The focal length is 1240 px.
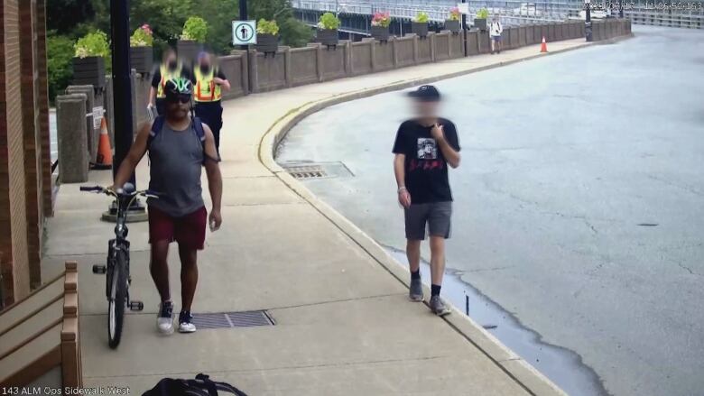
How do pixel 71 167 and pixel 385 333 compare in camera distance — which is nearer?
pixel 385 333

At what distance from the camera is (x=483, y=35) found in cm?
4881

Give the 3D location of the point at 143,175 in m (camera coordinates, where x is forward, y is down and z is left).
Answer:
(16.08, -0.29, 2.70)

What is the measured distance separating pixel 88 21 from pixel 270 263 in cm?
2718

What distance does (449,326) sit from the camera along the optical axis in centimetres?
847

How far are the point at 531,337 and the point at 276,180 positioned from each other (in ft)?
23.8

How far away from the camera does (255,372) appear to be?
291 inches

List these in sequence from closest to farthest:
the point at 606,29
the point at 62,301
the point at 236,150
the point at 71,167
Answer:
1. the point at 62,301
2. the point at 71,167
3. the point at 236,150
4. the point at 606,29

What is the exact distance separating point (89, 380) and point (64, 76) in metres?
26.6

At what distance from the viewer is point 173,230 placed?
8180mm

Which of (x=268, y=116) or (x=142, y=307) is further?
(x=268, y=116)

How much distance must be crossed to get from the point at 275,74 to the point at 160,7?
8337 millimetres

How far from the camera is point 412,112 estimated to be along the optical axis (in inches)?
352

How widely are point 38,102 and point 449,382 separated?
5.78 metres

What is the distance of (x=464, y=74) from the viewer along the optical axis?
37.6 meters

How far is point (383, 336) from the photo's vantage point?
8211 mm

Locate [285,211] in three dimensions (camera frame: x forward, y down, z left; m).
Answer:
(13.16, 0.14, 0.70)

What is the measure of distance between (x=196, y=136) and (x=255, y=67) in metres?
21.7

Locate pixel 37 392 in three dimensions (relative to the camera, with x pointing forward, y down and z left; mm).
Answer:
(4223, 663, 1069)

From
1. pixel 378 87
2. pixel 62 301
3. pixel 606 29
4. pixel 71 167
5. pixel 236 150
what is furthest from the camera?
pixel 606 29

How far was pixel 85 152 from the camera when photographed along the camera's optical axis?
15.4 m

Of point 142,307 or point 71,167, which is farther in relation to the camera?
point 71,167

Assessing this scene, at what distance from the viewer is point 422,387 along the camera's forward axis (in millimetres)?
7094
